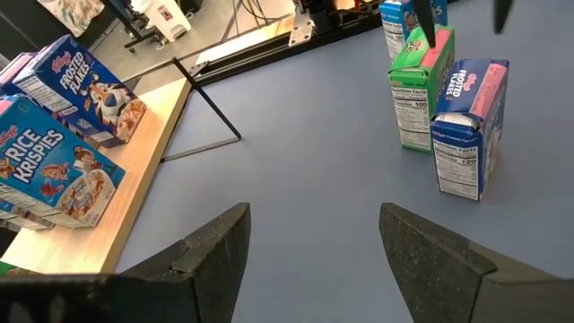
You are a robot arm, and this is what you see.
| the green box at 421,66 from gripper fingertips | 22.0 centimeters |
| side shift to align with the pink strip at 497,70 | right by 15.3 centimeters |
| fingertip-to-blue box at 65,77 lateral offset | left by 26.0 centimeters |
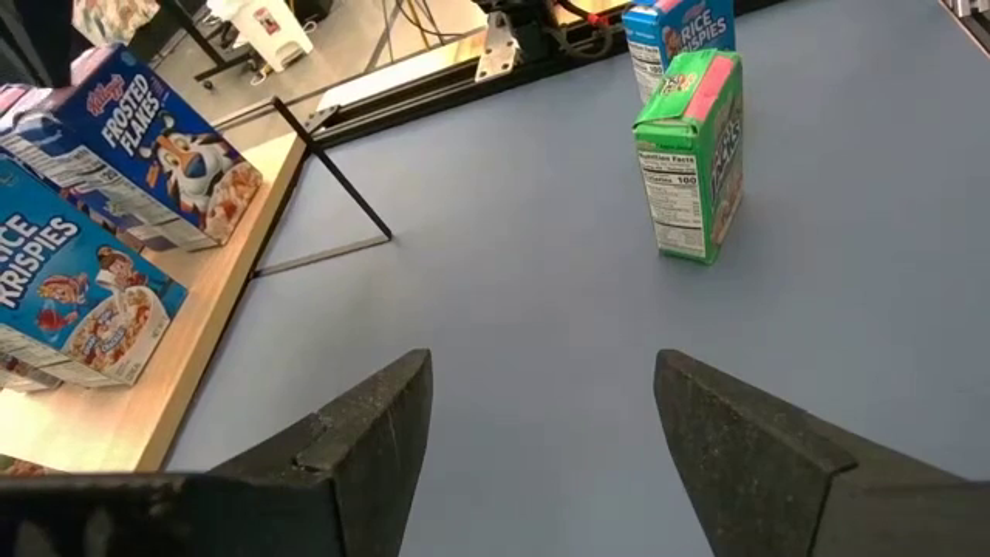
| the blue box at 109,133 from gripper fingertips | 32.6 centimeters |
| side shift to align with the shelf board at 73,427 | left by 26.7 centimeters |
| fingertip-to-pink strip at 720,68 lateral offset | right by 11.8 centimeters |
